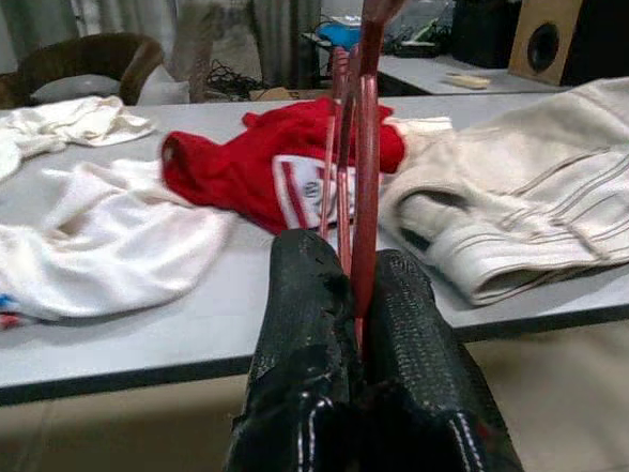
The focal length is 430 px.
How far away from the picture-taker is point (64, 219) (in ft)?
1.084

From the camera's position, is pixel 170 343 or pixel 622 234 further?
pixel 622 234

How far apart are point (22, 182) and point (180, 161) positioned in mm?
228

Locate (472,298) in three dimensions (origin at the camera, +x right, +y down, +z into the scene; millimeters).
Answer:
(105, 42, 292)

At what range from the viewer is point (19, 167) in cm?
54.4

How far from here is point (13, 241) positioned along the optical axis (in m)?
0.310

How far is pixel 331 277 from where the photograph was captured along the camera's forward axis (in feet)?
0.237

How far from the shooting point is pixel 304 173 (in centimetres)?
37.8

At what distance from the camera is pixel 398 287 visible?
73 mm

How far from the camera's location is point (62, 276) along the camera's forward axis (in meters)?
0.288

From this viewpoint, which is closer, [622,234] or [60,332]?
[60,332]

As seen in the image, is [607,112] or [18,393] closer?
[18,393]

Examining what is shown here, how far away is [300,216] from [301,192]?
0.071 ft

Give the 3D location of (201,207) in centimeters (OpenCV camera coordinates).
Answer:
(-11.0, -2.8, 41.9)

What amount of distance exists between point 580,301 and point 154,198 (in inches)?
13.41

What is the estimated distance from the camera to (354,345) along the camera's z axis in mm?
64

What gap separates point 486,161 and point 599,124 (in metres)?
0.123

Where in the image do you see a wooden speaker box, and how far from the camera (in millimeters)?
(551,20), 1023 millimeters
